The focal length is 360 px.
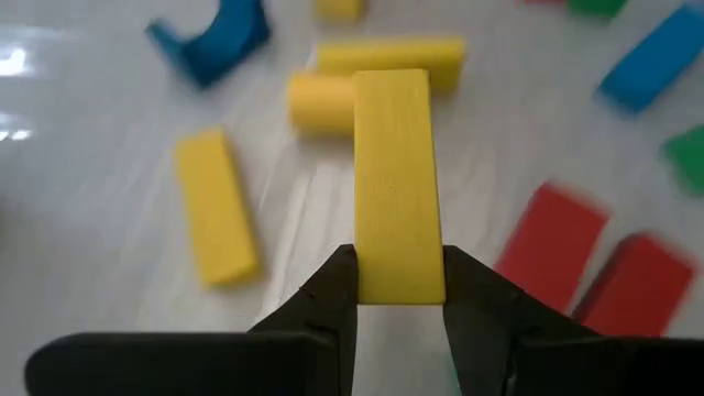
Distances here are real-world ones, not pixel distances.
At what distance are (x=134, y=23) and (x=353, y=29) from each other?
0.144 metres

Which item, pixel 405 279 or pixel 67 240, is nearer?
pixel 405 279

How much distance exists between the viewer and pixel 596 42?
210 mm

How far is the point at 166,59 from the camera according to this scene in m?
0.217

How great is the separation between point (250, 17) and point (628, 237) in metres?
0.226

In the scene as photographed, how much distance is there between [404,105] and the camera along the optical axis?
0.370 feet

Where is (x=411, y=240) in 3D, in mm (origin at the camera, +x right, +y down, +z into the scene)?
(16, 11, 98)

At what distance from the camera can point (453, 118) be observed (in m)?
0.192

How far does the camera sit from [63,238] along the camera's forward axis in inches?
6.85

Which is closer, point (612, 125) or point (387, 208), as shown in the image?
point (387, 208)

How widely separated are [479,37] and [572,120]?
74mm

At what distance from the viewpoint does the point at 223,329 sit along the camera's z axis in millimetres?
154

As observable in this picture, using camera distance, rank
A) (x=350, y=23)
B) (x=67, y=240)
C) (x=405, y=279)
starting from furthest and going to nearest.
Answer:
(x=350, y=23) > (x=67, y=240) > (x=405, y=279)

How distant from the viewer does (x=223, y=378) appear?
1.45 inches

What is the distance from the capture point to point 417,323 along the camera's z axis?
0.152 metres

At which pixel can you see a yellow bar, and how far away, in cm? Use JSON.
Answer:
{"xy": [397, 188], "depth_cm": 10.4}

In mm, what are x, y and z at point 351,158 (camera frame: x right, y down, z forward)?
(-2, -22, 185)

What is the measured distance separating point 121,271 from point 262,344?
0.544 feet
